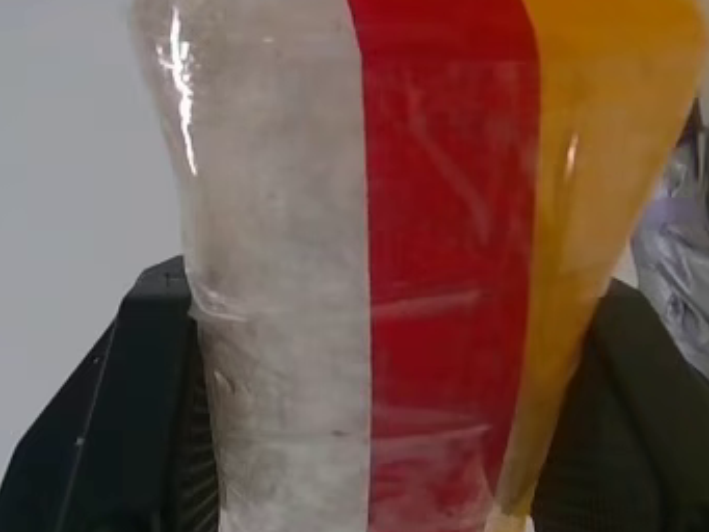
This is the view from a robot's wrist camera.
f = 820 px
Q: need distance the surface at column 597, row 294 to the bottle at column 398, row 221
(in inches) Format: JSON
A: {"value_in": 0.8}
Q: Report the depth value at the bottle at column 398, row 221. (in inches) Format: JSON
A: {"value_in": 2.5}
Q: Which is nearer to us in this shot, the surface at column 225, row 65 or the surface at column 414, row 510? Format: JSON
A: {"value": "surface at column 225, row 65"}
